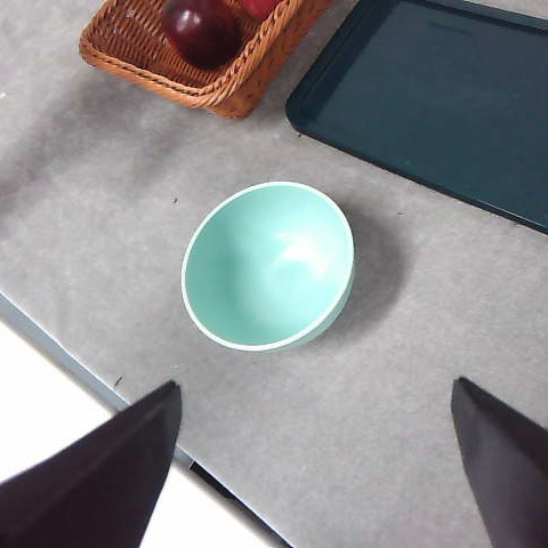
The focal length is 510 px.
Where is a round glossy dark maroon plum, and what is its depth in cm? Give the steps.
Location: (201, 27)
Edge pixels: (166, 34), (239, 34)
Size in the image = 239 - 166 = 73 px
Actual size: about 6.6 cm
Depth = focal length * actual size / size in the image = 510 * 6.6 / 73 = 46.1 cm
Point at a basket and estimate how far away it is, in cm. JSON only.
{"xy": [122, 40], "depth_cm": 50.0}
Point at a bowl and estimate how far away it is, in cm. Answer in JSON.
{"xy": [267, 263], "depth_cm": 39.0}
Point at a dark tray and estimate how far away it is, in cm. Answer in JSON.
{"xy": [526, 117], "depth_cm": 37.8}
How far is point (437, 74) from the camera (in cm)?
41.8
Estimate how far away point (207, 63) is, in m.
0.488
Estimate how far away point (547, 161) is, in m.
0.360
